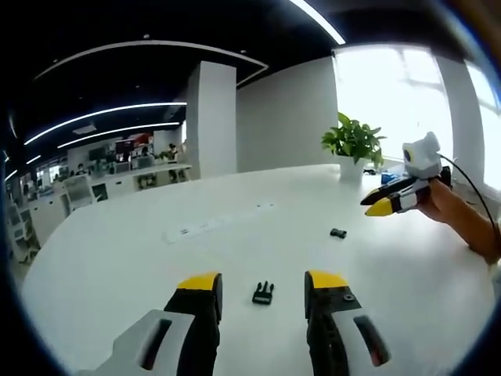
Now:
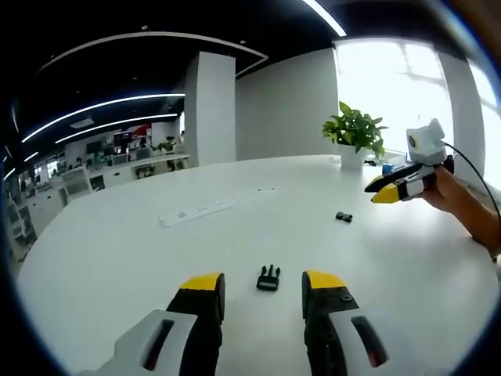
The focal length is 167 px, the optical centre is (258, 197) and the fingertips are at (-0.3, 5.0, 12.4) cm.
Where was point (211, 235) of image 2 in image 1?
[212, 251]
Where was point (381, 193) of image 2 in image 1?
[375, 207]
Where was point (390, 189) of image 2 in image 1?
[383, 203]
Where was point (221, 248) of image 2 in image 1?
[220, 264]
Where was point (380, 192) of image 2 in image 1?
[374, 205]
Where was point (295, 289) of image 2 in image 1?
[289, 300]
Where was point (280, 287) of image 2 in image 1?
[273, 301]
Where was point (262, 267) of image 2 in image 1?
[257, 283]
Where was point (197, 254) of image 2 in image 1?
[198, 269]
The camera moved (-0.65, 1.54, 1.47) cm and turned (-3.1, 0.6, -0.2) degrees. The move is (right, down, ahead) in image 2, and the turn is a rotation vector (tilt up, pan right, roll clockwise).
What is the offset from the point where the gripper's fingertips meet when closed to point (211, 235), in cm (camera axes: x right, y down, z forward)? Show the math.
Same point in image 1: (212, 251)
Lens distortion: small
With the camera's turn undone = (212, 251) rotated by (3.1, -0.6, 0.2) degrees = (211, 241)
Shift in y = 241 - 235 = 6 px, too small to triangulate
Estimated depth ~ 23.1 cm
Right of the camera ~ -6.7 cm
Down from the camera ~ 5.5 cm
From the fingertips = (right, down, depth) - fingertips = (-6.7, 5.5, 23.1) - (-0.3, 5.0, 12.4) = (-6.4, 0.5, 10.7) cm
If I closed now, would that point be between the fingertips? no
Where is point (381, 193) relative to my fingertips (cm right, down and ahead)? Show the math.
Same point in image 1: (375, 207)
Lens distortion: too large to triangulate
Estimated depth ~ 21.6 cm
Right of the camera ~ 20.1 cm
Down from the camera ~ -0.6 cm
From the fingertips = (right, down, depth) - fingertips = (20.1, -0.6, 21.6) - (-0.3, 5.0, 12.4) = (20.4, -5.6, 9.2) cm
If I closed now, would that point be between the fingertips? no
